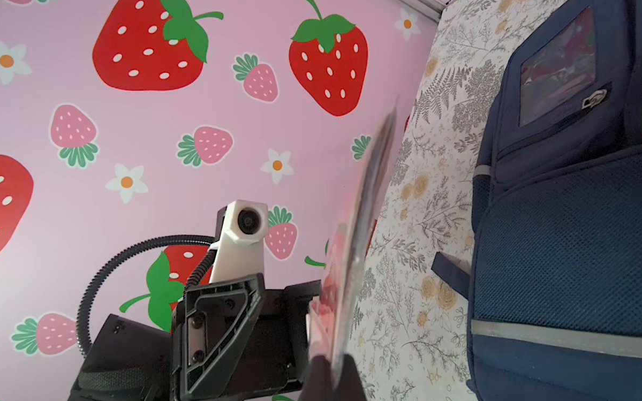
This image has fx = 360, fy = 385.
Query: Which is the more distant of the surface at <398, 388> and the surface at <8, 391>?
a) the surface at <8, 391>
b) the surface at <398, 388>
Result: a)
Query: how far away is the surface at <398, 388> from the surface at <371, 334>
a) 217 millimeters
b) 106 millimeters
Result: b)
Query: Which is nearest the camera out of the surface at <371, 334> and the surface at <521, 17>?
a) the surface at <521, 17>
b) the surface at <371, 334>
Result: a)
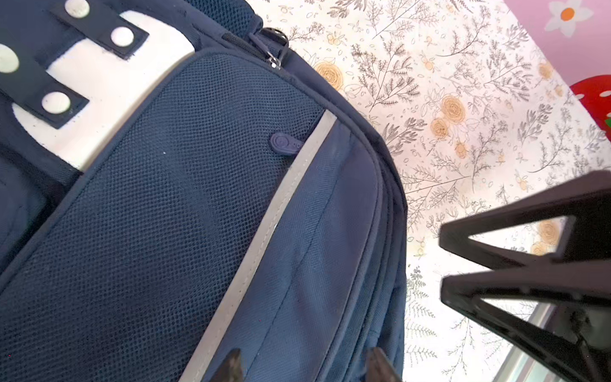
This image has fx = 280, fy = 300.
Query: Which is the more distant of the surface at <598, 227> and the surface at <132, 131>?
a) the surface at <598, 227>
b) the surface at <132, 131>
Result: b)
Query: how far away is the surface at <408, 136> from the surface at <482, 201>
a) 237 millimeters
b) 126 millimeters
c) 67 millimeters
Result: b)
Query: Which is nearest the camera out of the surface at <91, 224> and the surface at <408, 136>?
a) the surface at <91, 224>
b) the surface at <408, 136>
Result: a)
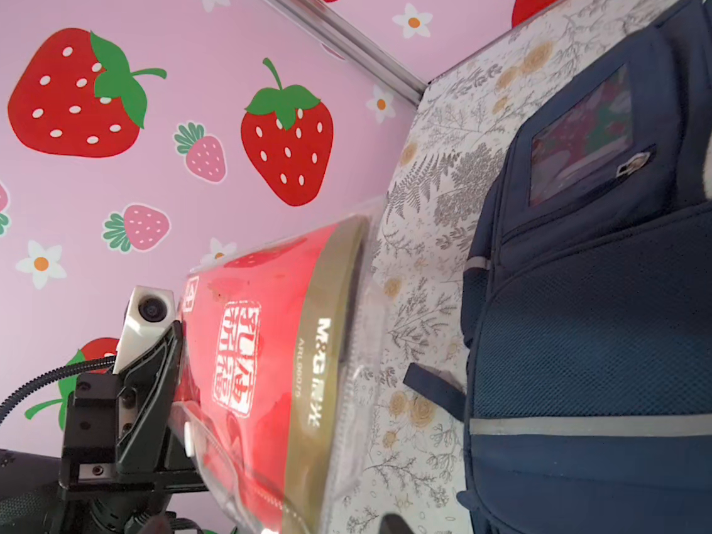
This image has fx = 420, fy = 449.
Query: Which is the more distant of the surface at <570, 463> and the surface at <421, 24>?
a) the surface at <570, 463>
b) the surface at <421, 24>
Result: b)
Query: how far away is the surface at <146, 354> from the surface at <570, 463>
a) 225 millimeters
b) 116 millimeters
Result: a)
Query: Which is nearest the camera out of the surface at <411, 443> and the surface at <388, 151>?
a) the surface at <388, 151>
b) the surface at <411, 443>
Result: b)
